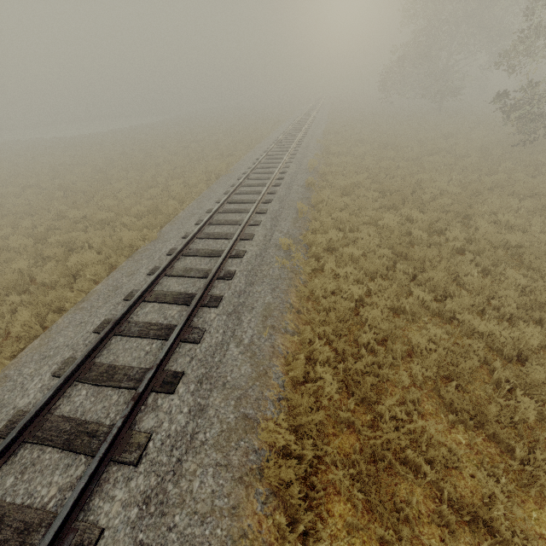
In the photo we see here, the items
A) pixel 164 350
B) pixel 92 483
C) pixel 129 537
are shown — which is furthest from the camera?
pixel 164 350

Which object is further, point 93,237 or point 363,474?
point 93,237

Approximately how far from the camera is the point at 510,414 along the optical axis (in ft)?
14.6

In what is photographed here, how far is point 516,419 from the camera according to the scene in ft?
13.7

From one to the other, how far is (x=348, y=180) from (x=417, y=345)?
10.0m

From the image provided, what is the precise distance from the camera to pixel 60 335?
623cm

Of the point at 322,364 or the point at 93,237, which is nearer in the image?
the point at 322,364

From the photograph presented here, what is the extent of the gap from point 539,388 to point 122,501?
21.6ft

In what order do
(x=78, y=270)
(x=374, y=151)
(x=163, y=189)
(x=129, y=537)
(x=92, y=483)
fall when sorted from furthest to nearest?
(x=374, y=151) → (x=163, y=189) → (x=78, y=270) → (x=92, y=483) → (x=129, y=537)

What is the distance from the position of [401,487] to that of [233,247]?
265 inches

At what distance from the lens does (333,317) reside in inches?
234

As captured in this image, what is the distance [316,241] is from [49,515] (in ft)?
26.6

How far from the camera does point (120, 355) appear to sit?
5449 millimetres

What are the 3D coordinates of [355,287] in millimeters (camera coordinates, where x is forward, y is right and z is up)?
(6867, 2071, -354)

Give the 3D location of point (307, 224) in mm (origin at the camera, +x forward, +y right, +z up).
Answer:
(10305, 1304, 1819)

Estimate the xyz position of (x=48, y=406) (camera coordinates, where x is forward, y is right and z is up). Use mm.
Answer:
(4562, -3757, -2231)

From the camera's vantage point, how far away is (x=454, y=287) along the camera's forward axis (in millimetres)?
6820

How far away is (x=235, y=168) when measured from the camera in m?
17.2

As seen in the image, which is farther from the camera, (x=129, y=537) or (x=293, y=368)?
(x=293, y=368)

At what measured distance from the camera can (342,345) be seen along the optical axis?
542 centimetres

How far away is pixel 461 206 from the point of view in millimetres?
10234
